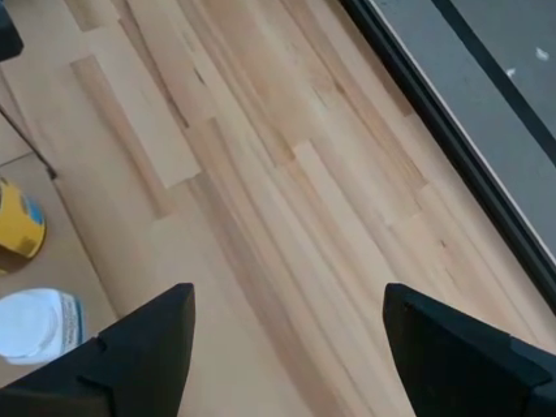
(1) Aligning with the white cap at column 21, row 317. Lateral correction? Vertical correction?
Solution: The alignment correction needed for the white cap at column 21, row 317 in the tool frame is 15.8 centimetres left and 9.1 centimetres down.
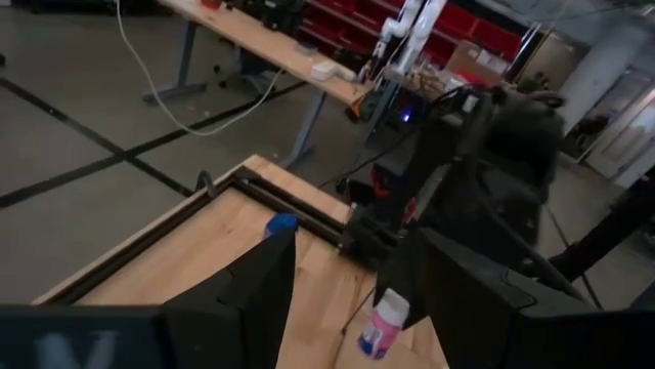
(2) Aligning with the bottle at column 390, row 314. Lateral correction? Vertical correction?
Solution: The alignment correction needed for the bottle at column 390, row 314 in the tool frame is 6.0 centimetres right and 21.5 centimetres down.
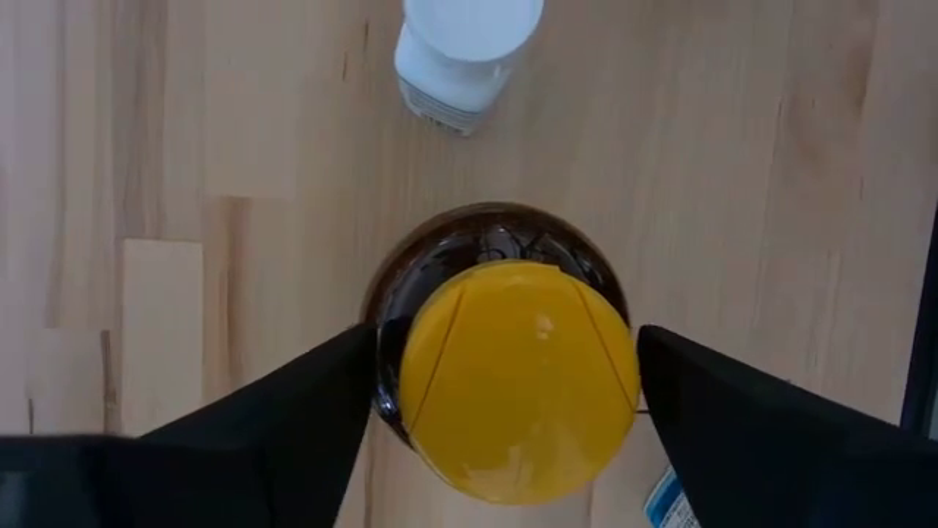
(3) Aligning with the white-capped bottle at column 463, row 35. Lateral correction? Vertical correction?
Solution: The alignment correction needed for the white-capped bottle at column 463, row 35 in the tool frame is 1.3 centimetres left and 7.2 centimetres up.
